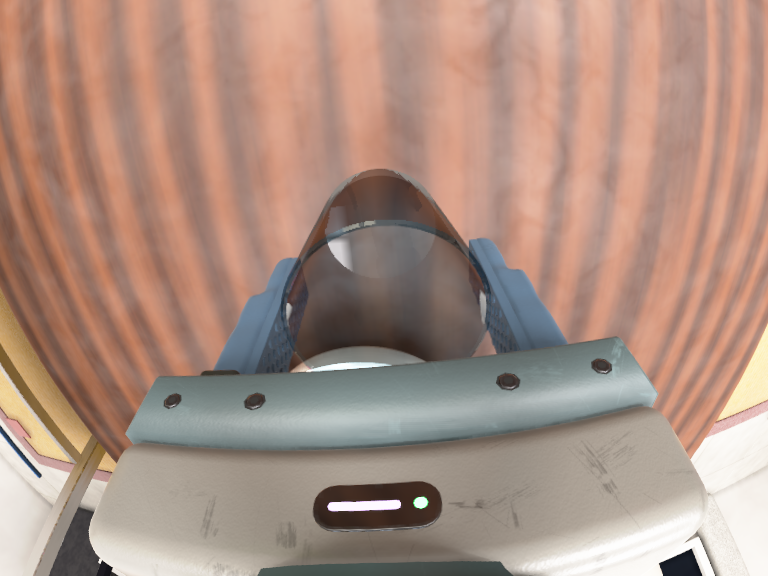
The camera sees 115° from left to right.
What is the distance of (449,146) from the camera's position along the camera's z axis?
0.750ft

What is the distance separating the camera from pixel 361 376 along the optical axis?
0.249ft

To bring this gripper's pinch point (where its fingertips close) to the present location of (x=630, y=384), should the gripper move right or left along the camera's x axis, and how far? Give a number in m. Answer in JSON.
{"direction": "right", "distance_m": 0.048}

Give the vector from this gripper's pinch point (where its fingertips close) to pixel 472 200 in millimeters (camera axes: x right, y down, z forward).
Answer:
(58, -50, 83)

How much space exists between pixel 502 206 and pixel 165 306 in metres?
0.280

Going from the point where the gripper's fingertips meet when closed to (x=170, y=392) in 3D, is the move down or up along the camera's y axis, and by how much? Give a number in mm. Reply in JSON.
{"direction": "down", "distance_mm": 32}

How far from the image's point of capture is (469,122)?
22.0 cm

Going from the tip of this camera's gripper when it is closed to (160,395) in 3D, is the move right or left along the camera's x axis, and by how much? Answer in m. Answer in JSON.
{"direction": "left", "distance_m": 0.052}

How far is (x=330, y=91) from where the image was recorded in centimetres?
21.0

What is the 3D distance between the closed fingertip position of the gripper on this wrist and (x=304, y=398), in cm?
9.8

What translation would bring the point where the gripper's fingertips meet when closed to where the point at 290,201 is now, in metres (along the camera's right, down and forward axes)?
(-0.064, -0.049, 0.083)

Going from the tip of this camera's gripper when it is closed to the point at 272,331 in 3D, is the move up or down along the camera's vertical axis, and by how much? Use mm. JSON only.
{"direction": "down", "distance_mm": 22}

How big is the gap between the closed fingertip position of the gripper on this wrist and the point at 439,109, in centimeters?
11.9

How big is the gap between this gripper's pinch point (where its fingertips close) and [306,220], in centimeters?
11.1

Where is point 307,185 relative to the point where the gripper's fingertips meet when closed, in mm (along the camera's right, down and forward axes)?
(-51, -59, 78)

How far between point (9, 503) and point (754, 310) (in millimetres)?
3367

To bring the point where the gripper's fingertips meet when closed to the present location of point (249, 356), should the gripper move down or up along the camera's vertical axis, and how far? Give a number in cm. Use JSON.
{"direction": "down", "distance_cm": 2.8}

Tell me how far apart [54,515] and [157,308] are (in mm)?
1179

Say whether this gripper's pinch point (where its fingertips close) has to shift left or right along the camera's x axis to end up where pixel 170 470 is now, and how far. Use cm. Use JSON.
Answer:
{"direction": "left", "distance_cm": 4.0}

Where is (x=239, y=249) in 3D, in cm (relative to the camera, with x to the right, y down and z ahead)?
(-10.5, -2.8, 26.4)
